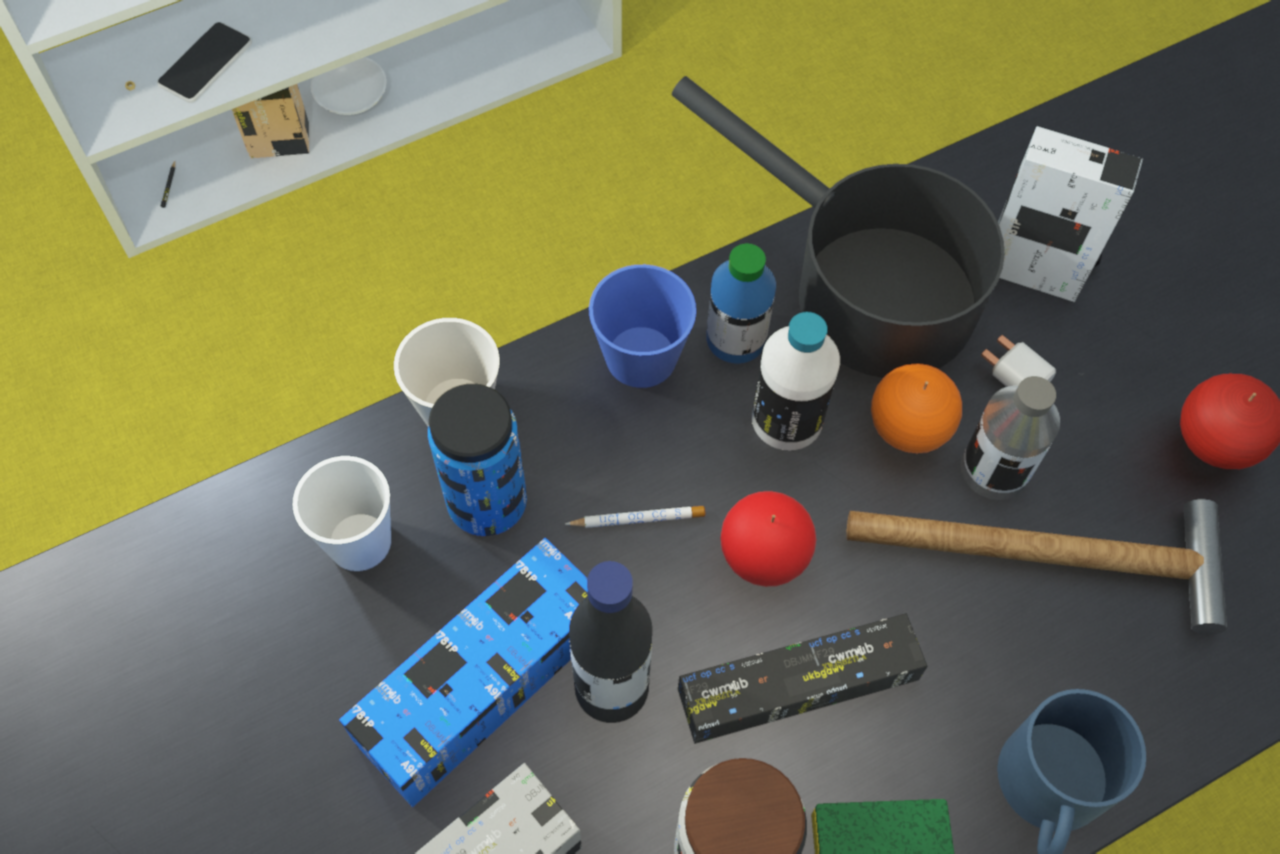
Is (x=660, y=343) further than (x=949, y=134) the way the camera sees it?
No

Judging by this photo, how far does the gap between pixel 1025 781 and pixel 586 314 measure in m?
0.555

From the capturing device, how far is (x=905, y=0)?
2519 mm

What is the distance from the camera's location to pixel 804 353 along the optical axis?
3.619ft

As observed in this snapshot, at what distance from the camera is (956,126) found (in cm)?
238.6

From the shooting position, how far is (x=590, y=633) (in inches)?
37.79

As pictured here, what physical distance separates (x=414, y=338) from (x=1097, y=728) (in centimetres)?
63.3

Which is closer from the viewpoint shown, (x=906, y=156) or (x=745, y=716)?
(x=745, y=716)

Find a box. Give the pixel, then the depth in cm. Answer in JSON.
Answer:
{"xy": [470, 674], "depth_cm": 104.8}

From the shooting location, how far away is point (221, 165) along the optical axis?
2.308 meters

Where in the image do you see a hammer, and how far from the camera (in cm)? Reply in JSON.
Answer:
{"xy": [1075, 551], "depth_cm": 114.8}

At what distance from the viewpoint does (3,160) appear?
7.637 ft

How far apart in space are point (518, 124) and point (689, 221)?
35.2 cm

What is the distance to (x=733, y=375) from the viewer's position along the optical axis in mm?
1249

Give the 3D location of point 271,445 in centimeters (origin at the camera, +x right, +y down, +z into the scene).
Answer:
(-55.4, 2.8, 208.8)

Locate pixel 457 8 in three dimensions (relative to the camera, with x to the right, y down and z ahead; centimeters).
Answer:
(-28.5, -65.3, 216.8)

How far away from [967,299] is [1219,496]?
0.279m

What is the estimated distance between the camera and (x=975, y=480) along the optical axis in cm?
118.6
